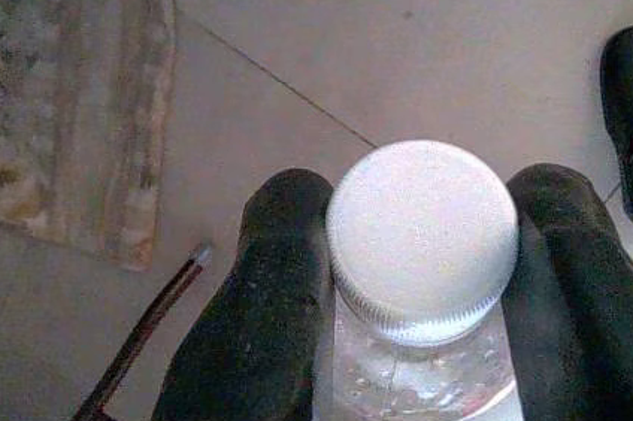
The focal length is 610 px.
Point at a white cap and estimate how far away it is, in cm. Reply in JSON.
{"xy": [421, 218], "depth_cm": 8.5}
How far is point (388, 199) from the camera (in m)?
0.086
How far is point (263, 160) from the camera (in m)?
0.725
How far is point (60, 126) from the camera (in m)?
0.783
